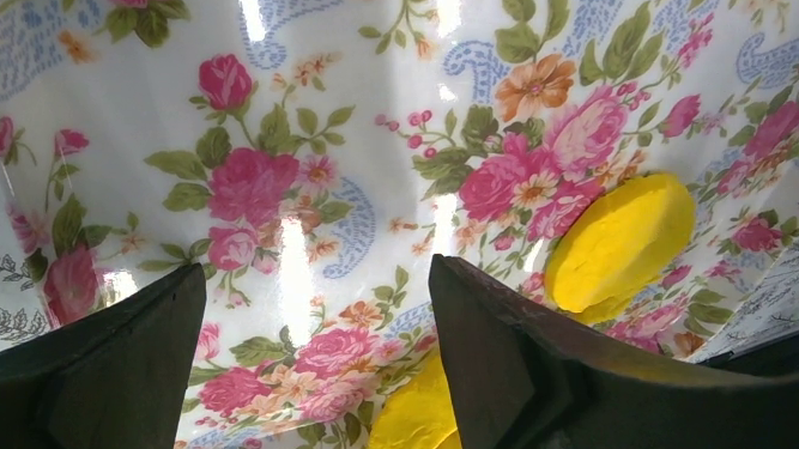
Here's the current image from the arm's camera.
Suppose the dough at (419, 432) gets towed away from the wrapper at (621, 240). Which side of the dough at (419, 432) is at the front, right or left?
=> left
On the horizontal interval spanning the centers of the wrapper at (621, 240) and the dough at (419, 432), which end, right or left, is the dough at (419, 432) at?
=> left
